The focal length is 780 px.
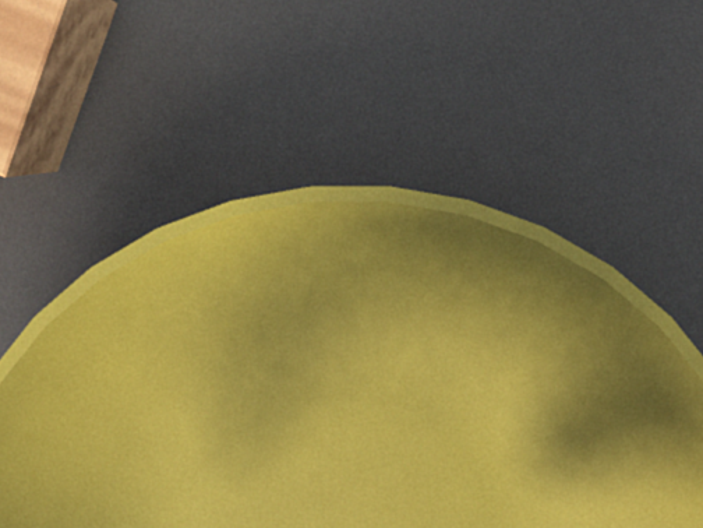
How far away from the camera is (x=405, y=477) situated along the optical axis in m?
0.199

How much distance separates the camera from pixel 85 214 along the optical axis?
0.189 meters

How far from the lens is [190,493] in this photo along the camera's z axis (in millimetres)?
197

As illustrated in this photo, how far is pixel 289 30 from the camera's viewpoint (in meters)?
0.185

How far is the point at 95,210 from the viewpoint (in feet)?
0.621

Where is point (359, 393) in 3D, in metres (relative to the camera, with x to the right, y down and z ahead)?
(0.002, 0.032, 0.195)

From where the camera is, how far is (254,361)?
0.192 meters

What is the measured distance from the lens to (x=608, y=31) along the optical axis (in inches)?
7.39

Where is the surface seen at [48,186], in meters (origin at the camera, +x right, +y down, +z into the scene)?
(-0.075, -0.019, 0.188)

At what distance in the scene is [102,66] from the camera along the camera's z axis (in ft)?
0.604
